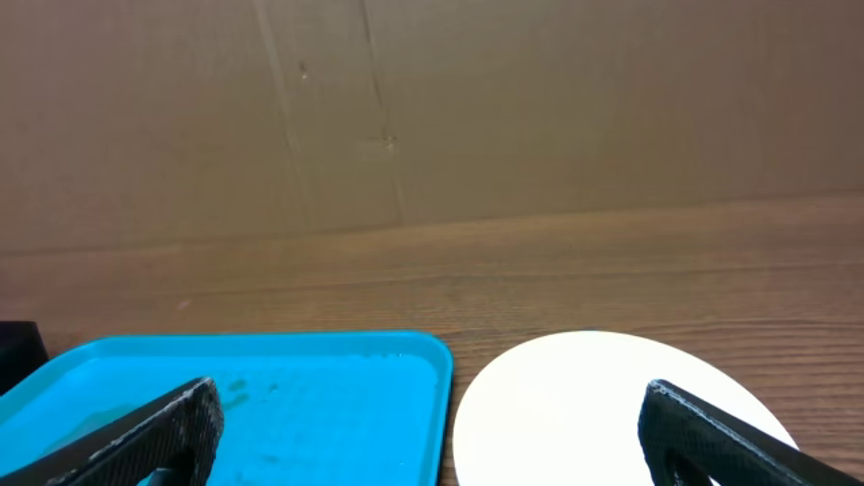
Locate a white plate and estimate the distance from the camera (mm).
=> (581, 404), 300 millimetres
